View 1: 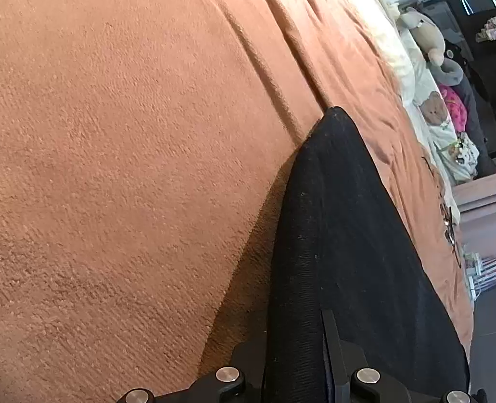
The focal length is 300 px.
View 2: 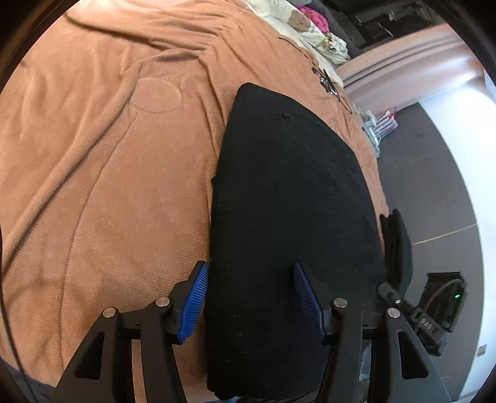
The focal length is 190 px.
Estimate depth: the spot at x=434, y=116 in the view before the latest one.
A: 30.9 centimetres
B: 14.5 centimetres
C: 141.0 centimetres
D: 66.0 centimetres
C
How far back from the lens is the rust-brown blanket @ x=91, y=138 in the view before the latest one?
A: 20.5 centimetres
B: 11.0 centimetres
B
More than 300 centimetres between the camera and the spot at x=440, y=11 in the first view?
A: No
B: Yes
A
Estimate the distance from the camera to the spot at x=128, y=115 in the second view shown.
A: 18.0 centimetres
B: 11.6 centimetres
B
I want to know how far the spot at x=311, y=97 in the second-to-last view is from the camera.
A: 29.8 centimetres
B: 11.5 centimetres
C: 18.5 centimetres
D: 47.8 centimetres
A
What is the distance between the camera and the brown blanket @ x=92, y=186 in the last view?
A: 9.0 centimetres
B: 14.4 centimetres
A
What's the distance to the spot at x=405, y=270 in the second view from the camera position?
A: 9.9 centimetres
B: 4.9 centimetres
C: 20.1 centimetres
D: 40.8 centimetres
D
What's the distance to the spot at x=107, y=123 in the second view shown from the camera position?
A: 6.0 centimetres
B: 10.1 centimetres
B
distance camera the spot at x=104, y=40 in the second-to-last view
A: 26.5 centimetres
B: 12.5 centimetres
B
